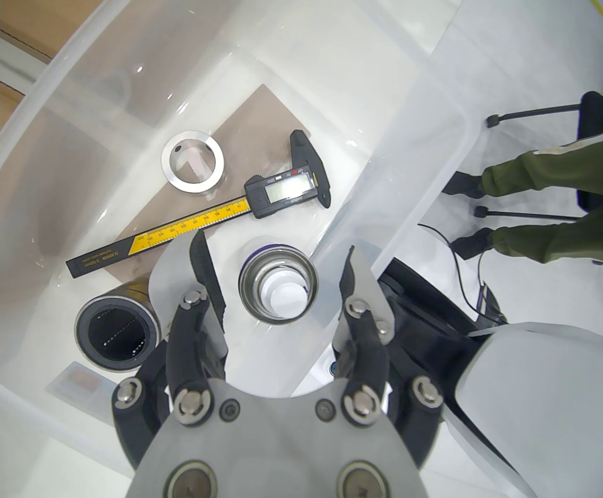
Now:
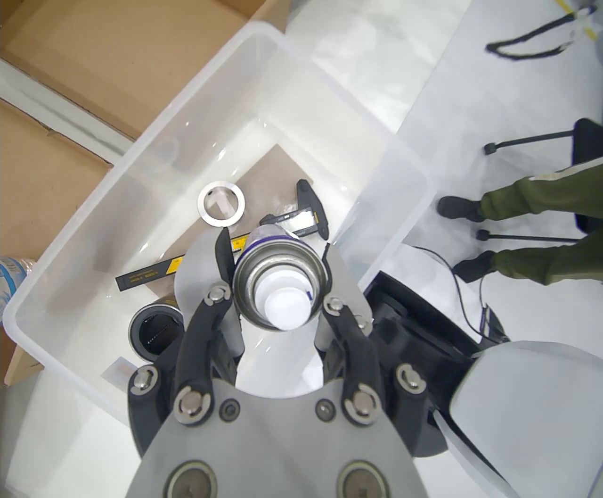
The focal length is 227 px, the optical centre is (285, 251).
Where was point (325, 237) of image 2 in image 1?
[326, 205]
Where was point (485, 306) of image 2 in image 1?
[483, 284]
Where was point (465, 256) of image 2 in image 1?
[462, 233]
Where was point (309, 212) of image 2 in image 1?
[306, 172]
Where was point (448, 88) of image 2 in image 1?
[452, 54]
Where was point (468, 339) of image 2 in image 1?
[466, 318]
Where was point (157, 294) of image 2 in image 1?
[120, 280]
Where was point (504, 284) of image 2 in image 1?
[500, 261]
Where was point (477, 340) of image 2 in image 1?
[474, 318]
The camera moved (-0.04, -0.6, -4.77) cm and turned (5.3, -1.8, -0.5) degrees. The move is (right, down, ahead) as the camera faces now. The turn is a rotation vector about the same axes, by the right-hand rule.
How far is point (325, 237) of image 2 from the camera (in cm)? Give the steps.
Same point in image 1: (326, 205)
Lens distortion: small
Without the rotation = (326, 205) rotated by (-5.3, 1.8, 0.5) degrees = (333, 227)
Disparity in y = 227 - 237 = -10 px
Pixels from centre = 227 - 251 = -24 px
Depth = (focal length * move down - pixels from centre * move ahead) / disparity = (227 * (-0.6) - (-24) * (-4.77)) / (-10) = (-136.2 - 114.48) / (-10) = -250.68 / (-10) = 25.1 cm
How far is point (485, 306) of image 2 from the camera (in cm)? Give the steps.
Same point in image 1: (483, 284)
Lens distortion: too large to triangulate
Depth ≈ 73.2 cm
